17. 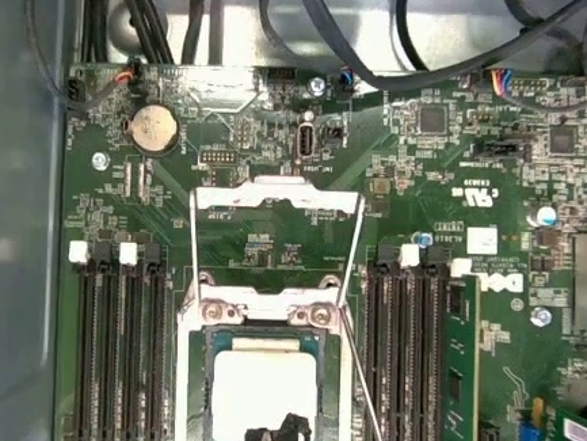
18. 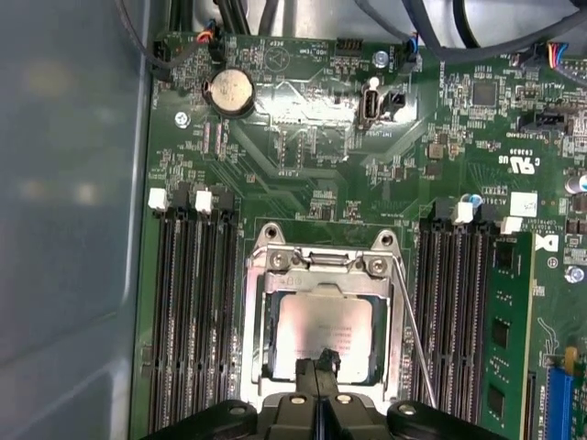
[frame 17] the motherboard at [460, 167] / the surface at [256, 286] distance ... 4.1 inches.
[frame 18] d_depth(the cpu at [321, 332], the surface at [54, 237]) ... 2.0 inches.
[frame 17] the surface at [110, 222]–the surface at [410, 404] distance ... 6.0 inches.
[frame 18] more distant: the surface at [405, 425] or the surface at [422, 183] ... The surface at [422, 183].
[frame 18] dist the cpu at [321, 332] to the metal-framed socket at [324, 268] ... 1.2 inches.
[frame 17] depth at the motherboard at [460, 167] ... 9.7 inches.
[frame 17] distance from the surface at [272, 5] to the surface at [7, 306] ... 6.8 inches.
